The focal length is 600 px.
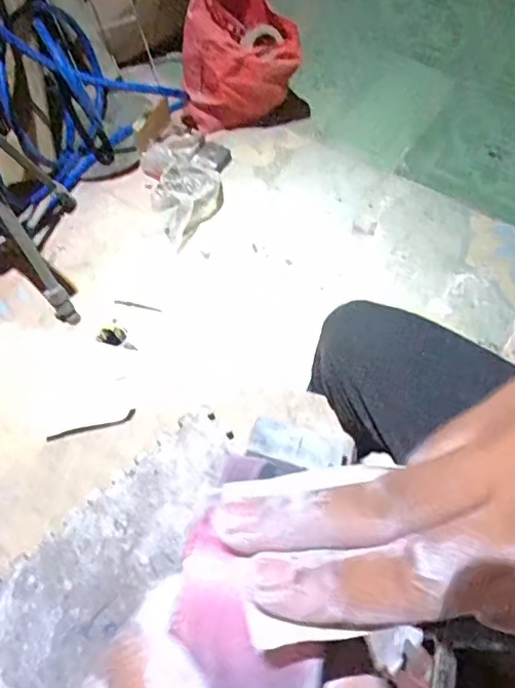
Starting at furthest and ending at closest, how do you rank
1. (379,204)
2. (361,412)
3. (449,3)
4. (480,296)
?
(449,3), (379,204), (480,296), (361,412)

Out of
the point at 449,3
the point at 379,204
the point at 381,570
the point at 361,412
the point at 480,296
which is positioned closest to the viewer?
the point at 381,570

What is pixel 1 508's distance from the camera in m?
0.616

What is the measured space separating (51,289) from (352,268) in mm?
593

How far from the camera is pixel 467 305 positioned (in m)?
1.171

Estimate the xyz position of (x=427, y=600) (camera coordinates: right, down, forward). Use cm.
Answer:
(4.5, 6.7, 15.9)

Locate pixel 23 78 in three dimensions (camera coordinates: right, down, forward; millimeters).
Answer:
(-484, -547, 1227)

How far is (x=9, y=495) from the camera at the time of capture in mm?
622

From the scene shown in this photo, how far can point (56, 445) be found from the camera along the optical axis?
646 mm

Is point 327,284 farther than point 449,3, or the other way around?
point 449,3

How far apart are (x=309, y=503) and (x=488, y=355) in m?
0.434

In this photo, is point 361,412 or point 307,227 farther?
point 307,227

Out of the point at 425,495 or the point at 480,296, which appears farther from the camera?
the point at 480,296

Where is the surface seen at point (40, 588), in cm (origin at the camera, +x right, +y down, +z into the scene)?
(-20.3, 22.9, 56.5)

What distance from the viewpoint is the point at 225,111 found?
1.365 metres

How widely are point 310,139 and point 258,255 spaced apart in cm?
36.1

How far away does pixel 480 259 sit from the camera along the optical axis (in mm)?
1220

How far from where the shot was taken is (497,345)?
45.15 inches

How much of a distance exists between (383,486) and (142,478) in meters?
0.470

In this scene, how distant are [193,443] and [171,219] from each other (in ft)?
2.382

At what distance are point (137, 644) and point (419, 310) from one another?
1099 mm

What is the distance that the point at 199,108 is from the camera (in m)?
1.376

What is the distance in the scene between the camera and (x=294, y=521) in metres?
0.175
